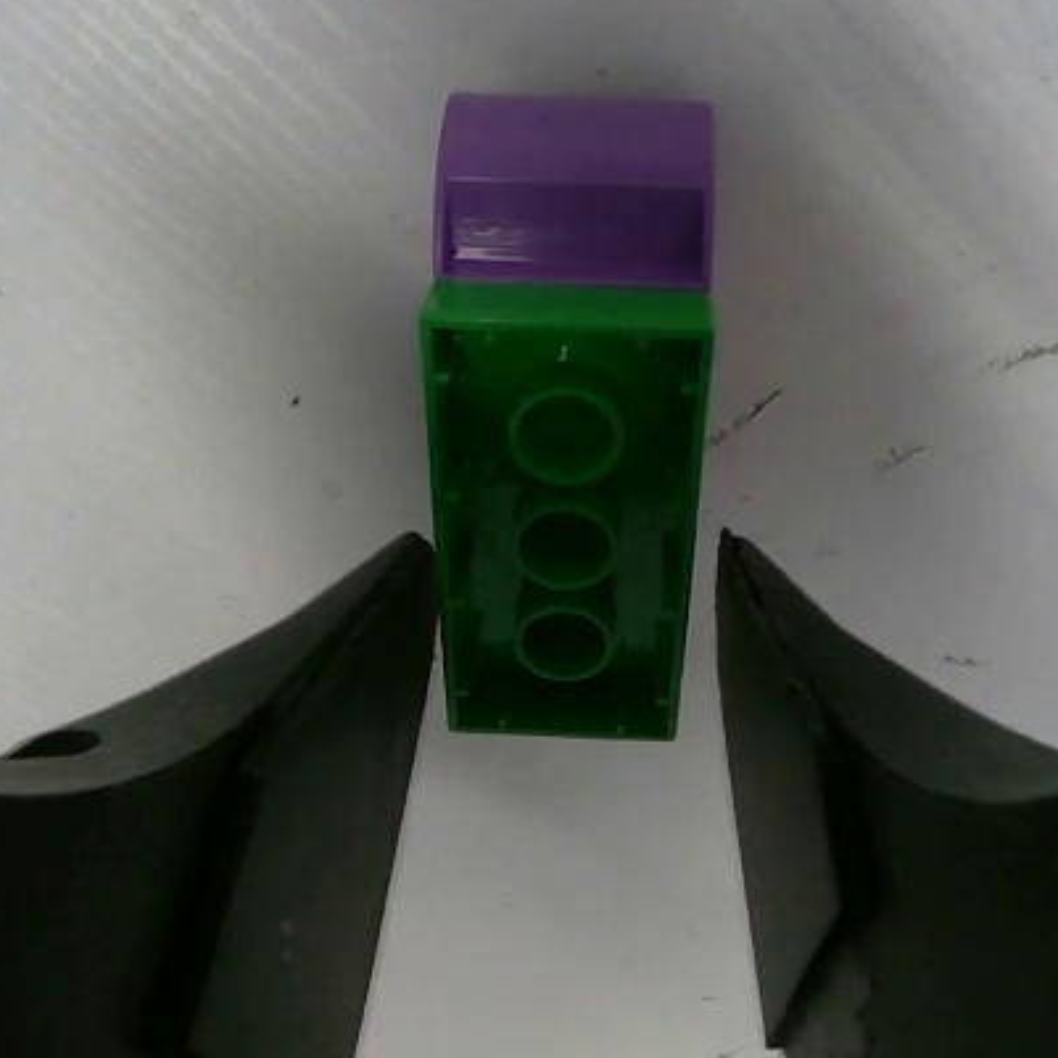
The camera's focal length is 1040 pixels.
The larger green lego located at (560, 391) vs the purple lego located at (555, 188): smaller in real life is the purple lego.
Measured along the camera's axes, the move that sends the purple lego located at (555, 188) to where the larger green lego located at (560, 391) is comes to 0cm to the right, 2cm down and 0cm back.
